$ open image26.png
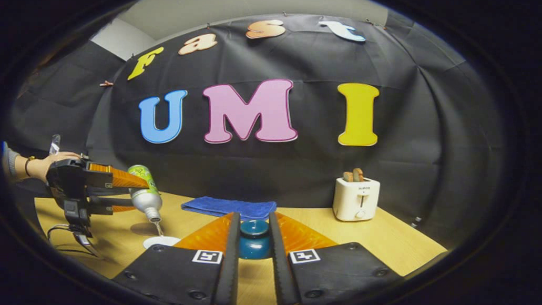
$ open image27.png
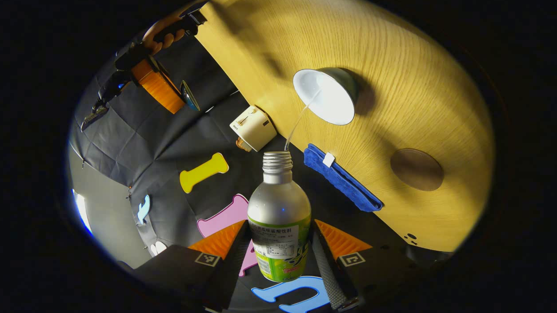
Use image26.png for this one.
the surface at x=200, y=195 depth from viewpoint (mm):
658
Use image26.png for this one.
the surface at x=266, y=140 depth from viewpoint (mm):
572
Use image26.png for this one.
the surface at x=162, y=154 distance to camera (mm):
649
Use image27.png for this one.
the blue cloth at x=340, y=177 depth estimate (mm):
347
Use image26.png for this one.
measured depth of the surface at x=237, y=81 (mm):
562
